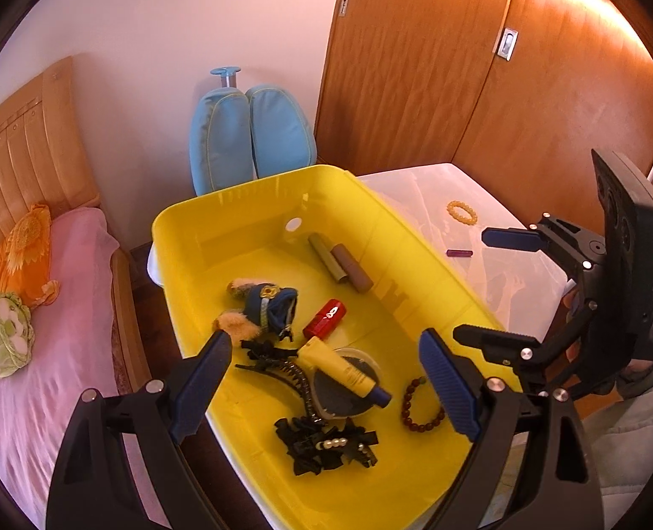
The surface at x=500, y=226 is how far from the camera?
52.2 centimetres.
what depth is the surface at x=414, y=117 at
73.6 centimetres.
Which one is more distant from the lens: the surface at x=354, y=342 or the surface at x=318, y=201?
The surface at x=318, y=201.
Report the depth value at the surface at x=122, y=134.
66.7 centimetres.
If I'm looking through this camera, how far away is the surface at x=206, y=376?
8.5 centimetres.
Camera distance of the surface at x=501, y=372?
19.3 centimetres.
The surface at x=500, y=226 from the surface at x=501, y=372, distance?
45.9 centimetres.
